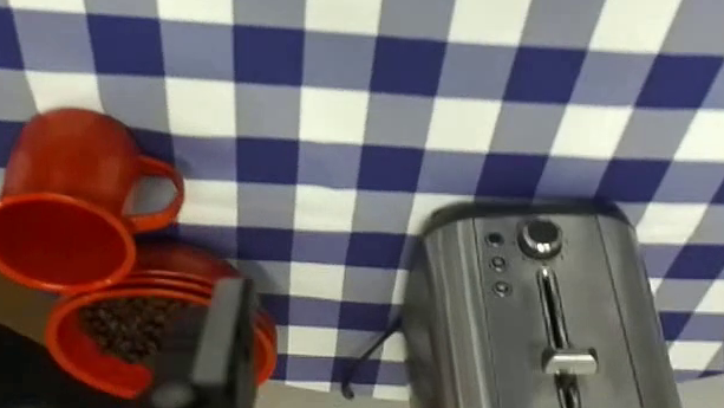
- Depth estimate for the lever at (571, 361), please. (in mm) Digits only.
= 492
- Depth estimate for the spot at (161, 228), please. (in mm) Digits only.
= 611
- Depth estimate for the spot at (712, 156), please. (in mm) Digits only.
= 576
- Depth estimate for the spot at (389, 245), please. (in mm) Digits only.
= 636
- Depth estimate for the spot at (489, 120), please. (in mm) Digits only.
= 548
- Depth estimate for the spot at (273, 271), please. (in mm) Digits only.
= 655
